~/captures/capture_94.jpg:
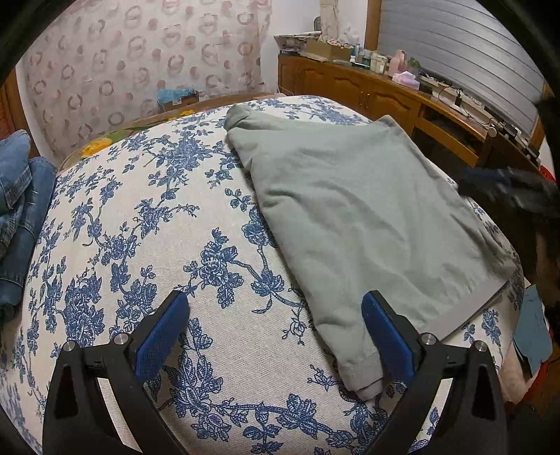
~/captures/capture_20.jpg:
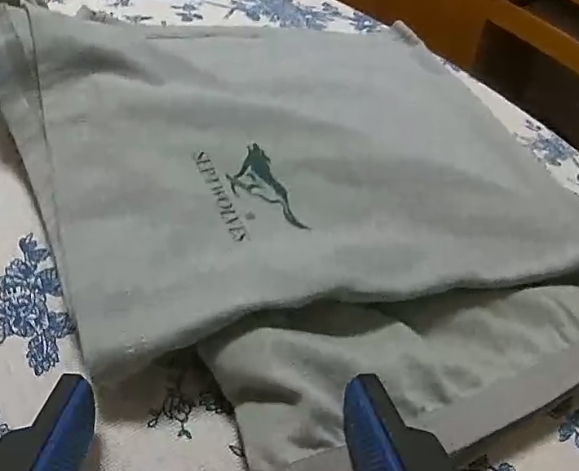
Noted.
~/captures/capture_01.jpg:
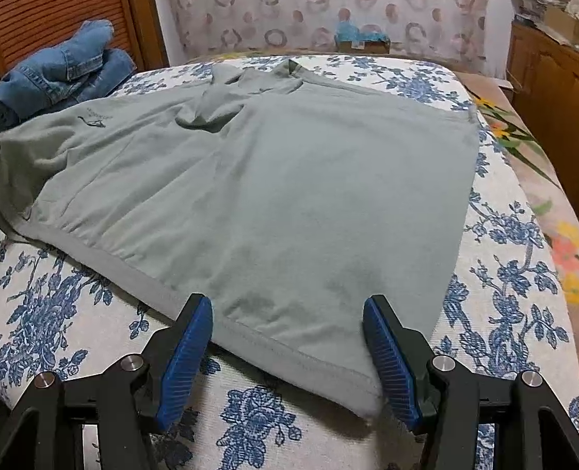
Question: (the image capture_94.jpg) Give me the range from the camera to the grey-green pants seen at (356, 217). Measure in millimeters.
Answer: That's 141 millimetres.

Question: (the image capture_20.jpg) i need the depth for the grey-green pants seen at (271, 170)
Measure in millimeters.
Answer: I'd say 173 millimetres.

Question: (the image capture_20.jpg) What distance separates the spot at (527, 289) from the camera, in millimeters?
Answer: Maybe 164 millimetres.

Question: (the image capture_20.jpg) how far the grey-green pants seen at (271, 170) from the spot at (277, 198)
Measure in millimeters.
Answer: Best guess: 13 millimetres.

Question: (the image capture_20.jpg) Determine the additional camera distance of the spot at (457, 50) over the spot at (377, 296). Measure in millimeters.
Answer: I'd say 1092 millimetres.

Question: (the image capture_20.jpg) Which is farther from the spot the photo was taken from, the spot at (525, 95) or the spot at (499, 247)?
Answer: The spot at (525, 95), it's more distant.

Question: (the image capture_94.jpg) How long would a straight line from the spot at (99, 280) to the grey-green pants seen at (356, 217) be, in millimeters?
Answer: About 187 millimetres apart.

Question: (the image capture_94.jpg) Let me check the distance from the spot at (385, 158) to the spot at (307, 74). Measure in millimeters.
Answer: I get 1720 millimetres.

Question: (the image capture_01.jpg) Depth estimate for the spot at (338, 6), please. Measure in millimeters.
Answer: The depth is 1657 millimetres.

